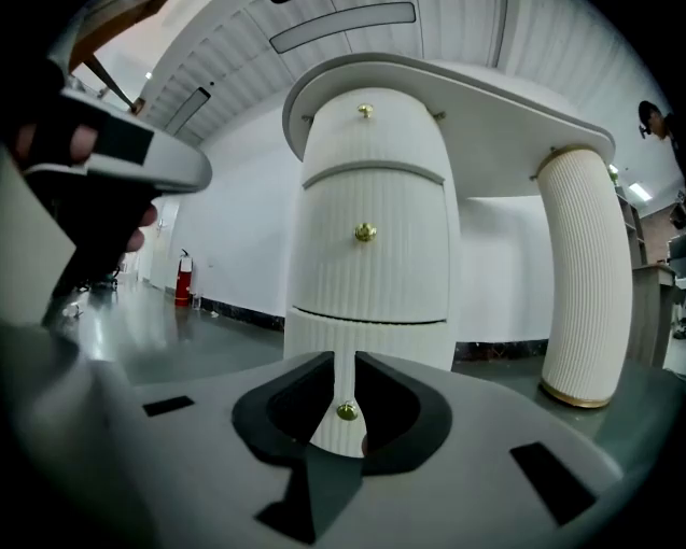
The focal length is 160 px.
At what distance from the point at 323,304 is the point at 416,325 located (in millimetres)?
123

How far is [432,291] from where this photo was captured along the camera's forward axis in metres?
0.20

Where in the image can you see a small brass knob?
[346,410]

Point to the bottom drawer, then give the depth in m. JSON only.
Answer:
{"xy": [368, 345], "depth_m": 0.181}

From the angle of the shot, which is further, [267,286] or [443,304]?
[267,286]

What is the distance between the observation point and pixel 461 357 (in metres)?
0.59

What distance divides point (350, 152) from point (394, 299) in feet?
0.72

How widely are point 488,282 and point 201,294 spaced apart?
191.1cm

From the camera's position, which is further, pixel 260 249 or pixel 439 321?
pixel 260 249

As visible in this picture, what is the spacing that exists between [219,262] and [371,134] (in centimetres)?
135.5

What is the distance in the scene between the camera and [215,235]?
1.15 meters

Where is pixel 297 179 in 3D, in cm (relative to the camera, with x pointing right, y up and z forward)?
(-29.0, 61.3, 93.2)

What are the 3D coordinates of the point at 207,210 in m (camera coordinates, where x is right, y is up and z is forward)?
(-1.343, 0.633, 1.262)

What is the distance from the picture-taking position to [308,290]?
0.764ft

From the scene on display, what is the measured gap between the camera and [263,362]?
52.3 cm

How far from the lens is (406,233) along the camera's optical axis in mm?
198

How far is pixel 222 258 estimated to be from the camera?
108.0 cm

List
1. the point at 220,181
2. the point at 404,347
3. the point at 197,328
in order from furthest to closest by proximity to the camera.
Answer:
the point at 220,181 > the point at 197,328 > the point at 404,347

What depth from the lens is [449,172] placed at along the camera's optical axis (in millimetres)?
252
